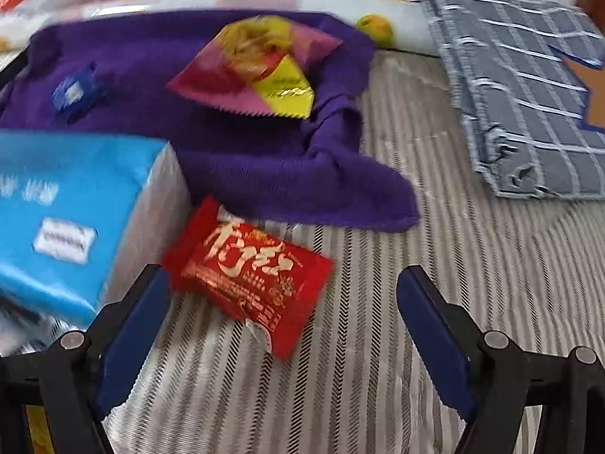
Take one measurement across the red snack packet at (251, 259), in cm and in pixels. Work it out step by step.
True size ~ 4.1 cm
Edge pixels: (225, 310), (266, 232)
Apparent size = sqrt((266 - 225)**2 + (310 - 232)**2) = 88 px
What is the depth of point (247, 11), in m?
0.307
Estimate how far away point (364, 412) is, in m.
0.122
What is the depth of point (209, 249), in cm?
15.3
